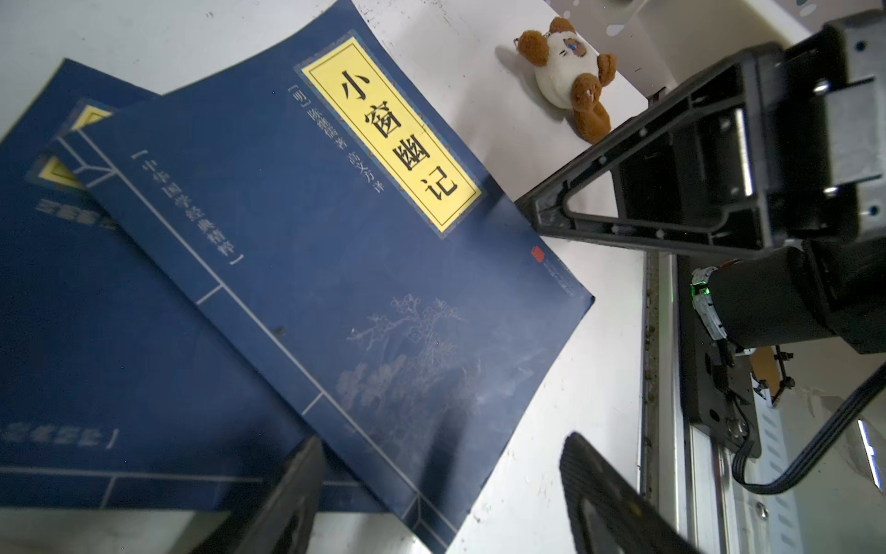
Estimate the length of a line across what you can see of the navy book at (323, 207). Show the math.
Actual span: about 18.7 cm
Opposite edges: (203, 79), (520, 417)
Span in pixels = sqrt((520 - 203)^2 + (417 - 79)^2) = 463 px
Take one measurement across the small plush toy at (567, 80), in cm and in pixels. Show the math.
Actual span: about 5.1 cm
Opposite edges: (547, 99), (594, 57)
Span in pixels = sqrt((594 - 547)^2 + (99 - 57)^2) = 63 px
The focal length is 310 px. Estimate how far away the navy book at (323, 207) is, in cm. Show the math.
Depth = focal length * actual span / span in pixels = 310 * 18.7 / 463 = 12.5 cm
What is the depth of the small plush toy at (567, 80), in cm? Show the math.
Depth = focal length * actual span / span in pixels = 310 * 5.1 / 63 = 25.1 cm
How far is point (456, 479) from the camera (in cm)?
12.4
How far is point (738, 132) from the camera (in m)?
0.106
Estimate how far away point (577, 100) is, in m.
0.257
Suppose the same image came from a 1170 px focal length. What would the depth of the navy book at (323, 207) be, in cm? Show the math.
Depth = focal length * actual span / span in pixels = 1170 * 18.7 / 463 = 47.3 cm
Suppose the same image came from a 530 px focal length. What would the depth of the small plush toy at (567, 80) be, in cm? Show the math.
Depth = focal length * actual span / span in pixels = 530 * 5.1 / 63 = 42.9 cm
